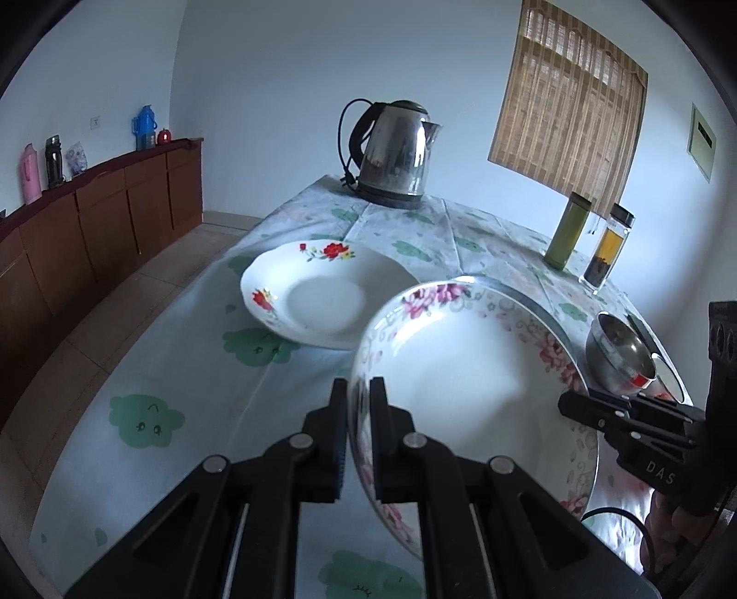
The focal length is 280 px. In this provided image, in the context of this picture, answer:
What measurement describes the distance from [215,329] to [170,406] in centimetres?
8.5

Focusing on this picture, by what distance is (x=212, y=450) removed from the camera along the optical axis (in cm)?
14.8

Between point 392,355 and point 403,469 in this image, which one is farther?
point 392,355

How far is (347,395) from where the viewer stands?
0.106 m

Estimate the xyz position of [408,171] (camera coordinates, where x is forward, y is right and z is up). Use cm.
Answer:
(55.2, 10.6, 31.2)

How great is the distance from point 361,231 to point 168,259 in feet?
5.996

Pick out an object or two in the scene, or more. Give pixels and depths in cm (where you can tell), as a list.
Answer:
- tablecloth [184,368]: 18.9 cm
- red-flowered plate [322,295]: 28.8 cm
- brown sideboard [92,216]

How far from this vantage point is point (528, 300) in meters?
0.314

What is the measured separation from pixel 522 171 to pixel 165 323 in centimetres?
206.4

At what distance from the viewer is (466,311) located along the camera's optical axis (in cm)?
17.9

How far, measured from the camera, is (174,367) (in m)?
0.187

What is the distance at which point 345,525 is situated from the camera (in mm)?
129

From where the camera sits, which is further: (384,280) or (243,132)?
(243,132)

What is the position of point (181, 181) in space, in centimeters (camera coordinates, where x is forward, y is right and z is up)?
(166.1, -137.1, 101.8)

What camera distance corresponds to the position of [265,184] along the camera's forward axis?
1881mm

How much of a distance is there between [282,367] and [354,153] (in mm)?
594

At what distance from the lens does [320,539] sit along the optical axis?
12.0 centimetres

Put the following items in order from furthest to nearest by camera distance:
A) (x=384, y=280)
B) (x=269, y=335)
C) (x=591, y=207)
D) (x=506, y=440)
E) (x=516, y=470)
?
(x=591, y=207) > (x=384, y=280) > (x=269, y=335) > (x=506, y=440) > (x=516, y=470)
